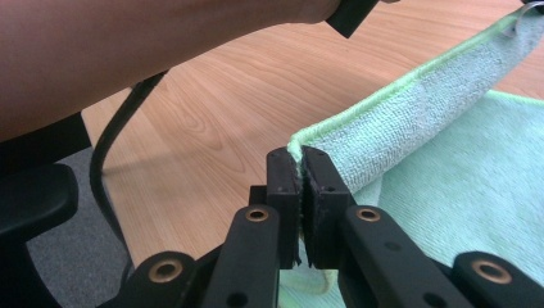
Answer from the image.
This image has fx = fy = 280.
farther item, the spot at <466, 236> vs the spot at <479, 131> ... spot at <479, 131>
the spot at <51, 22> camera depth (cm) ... 12.4
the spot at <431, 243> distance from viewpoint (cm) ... 16.1
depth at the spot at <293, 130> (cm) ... 25.6
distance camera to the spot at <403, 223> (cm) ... 17.3
